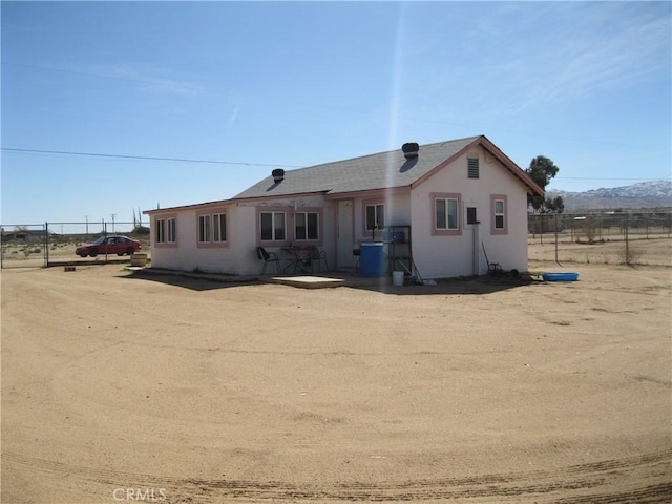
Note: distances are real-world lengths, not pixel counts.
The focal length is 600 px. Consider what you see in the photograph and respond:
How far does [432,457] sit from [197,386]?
318 centimetres

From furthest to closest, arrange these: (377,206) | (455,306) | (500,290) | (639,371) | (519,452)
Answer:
(377,206) → (500,290) → (455,306) → (639,371) → (519,452)

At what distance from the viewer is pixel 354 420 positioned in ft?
19.0

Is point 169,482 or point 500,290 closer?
point 169,482

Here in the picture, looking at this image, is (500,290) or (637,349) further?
(500,290)

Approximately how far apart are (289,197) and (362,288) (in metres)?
5.66

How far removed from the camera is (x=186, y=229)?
24.0 meters

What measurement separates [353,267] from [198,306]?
8.78 meters

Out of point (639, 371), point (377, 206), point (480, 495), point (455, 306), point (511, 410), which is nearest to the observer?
point (480, 495)

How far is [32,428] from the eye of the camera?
18.3ft

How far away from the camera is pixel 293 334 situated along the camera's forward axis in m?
10.1

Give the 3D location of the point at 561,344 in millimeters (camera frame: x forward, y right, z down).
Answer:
(9016, 3405, 1405)

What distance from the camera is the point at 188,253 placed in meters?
23.8

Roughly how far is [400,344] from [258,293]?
7.43 m

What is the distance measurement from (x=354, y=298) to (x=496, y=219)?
9188 mm

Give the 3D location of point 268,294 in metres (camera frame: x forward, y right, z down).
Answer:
(15.68, -1.78, 1.12)

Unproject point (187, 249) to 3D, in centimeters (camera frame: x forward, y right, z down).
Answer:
(2394, -596, -11)

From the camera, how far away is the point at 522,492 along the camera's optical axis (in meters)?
4.25

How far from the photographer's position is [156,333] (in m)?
10.4

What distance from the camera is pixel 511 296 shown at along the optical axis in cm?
1555

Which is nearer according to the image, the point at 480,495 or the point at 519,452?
the point at 480,495

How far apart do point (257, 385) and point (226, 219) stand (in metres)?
14.4

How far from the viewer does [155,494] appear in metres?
4.24
